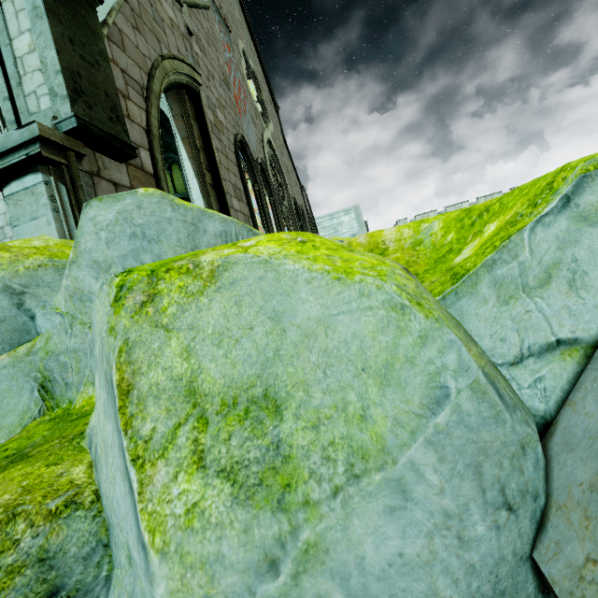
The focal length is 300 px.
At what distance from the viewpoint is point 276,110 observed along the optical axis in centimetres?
2112

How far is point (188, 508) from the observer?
0.80 meters

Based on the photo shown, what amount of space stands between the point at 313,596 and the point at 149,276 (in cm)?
127

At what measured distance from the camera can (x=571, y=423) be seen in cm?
104

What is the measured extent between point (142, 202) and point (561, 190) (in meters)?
3.13

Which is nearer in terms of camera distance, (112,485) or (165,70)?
(112,485)

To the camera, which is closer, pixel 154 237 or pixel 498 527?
pixel 498 527

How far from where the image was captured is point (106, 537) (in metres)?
1.10

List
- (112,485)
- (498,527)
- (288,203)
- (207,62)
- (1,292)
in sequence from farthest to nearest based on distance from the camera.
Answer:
1. (288,203)
2. (207,62)
3. (1,292)
4. (112,485)
5. (498,527)

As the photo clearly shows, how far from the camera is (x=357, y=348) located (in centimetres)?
100

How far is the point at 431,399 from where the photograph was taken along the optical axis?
0.88 metres

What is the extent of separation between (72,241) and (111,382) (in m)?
3.10

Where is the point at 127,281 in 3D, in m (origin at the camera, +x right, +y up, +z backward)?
(-0.79, 0.08, -1.37)

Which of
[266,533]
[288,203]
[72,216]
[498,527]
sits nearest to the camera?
[266,533]

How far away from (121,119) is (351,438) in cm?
508

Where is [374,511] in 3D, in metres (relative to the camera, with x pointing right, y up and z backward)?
(0.20, -0.57, -0.80)

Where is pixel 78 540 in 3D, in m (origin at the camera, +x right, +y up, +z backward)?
(-0.79, -0.86, -1.07)

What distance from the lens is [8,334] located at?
8.29 feet

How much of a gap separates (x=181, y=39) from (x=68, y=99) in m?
6.02

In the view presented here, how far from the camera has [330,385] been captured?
3.22 ft

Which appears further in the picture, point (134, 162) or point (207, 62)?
point (207, 62)

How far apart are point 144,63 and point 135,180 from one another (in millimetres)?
2840

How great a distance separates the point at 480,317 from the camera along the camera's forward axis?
1260 mm
